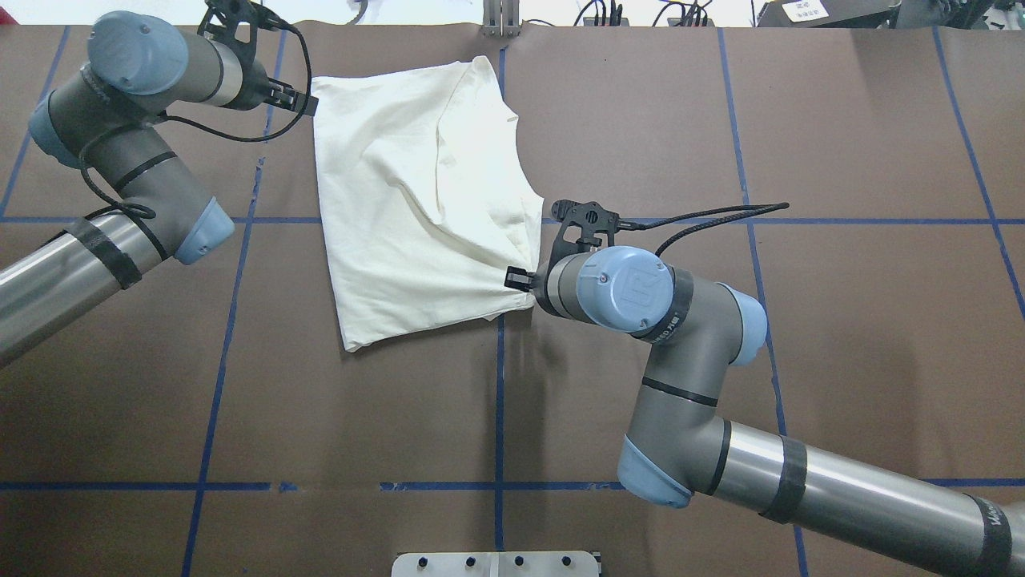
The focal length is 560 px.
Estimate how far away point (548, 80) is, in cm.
99.8
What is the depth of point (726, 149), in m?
0.949
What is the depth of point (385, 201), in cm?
89.1
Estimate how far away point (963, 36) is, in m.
1.036
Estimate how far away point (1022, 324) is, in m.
0.852
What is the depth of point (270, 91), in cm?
73.5
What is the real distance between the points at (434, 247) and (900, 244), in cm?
73.7
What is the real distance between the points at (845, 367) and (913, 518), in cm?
37.7
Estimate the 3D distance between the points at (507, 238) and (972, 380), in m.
0.716
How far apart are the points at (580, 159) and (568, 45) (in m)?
0.245
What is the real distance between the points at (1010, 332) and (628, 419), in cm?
60.5
